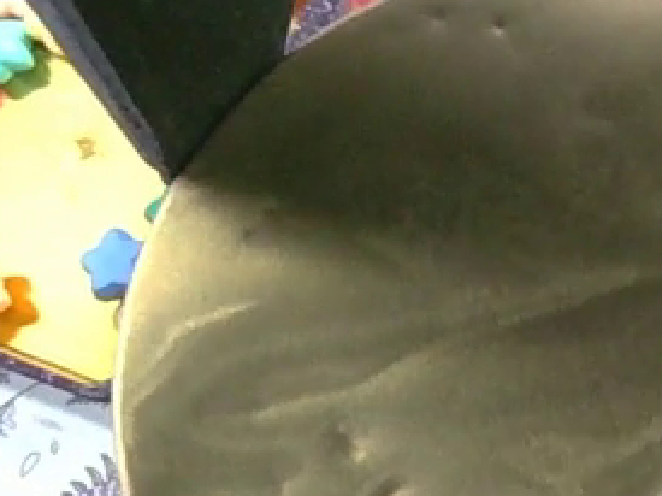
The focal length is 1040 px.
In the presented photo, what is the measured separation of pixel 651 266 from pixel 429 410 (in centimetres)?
2.3

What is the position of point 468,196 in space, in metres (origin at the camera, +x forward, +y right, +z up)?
(0.095, 0.013, 0.005)

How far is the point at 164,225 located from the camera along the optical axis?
102mm

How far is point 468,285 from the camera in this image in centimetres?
9.1

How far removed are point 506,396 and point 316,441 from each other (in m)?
0.016

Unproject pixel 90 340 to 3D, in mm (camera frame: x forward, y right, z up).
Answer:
(368, -75, -31)

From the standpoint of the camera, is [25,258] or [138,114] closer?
[138,114]

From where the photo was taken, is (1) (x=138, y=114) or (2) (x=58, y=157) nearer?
(1) (x=138, y=114)

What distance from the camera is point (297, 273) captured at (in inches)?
3.77

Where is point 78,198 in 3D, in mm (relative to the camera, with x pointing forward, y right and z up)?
(385, -81, 16)

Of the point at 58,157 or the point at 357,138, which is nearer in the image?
the point at 357,138

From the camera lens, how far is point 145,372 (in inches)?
3.77

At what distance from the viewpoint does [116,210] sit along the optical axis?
0.378m

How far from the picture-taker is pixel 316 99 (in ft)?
0.339

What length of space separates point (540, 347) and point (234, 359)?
0.087 feet

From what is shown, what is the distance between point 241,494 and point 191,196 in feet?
0.094

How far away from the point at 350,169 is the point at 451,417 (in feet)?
0.085

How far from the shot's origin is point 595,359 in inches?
3.35

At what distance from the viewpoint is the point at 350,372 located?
0.297ft

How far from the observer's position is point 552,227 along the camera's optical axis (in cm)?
9.1
